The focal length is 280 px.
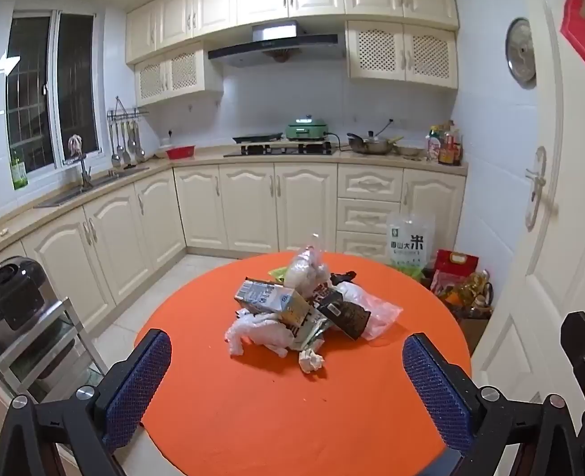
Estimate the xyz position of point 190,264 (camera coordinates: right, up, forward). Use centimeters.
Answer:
(-79.0, -20.2, 212.3)

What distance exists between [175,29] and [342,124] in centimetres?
154.4

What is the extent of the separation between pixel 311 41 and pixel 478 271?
1652 mm

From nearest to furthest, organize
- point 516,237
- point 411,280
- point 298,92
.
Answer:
point 411,280, point 516,237, point 298,92

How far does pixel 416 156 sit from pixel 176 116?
2.09m

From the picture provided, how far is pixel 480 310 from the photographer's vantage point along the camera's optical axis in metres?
1.05

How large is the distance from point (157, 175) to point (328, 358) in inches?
72.33

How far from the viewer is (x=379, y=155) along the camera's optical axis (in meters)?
1.78

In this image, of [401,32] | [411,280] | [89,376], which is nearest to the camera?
[411,280]

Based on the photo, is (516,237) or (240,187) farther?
(240,187)

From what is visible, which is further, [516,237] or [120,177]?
[120,177]

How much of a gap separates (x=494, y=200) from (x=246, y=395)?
52.50 inches

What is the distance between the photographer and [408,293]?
1.848 ft

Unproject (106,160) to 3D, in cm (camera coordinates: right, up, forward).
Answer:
(-150.0, 65.5, 189.9)

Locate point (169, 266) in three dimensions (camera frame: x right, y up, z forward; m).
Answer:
(-0.938, -0.213, 2.040)

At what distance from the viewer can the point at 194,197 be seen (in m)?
2.03

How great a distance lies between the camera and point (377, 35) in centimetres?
147.9

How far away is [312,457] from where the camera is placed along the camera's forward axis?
0.866ft

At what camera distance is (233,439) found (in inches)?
11.28

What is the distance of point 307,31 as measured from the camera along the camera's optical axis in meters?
1.71

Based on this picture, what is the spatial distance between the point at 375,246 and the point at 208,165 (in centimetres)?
127.3

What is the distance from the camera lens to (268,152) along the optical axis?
6.230 ft

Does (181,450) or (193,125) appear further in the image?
(193,125)
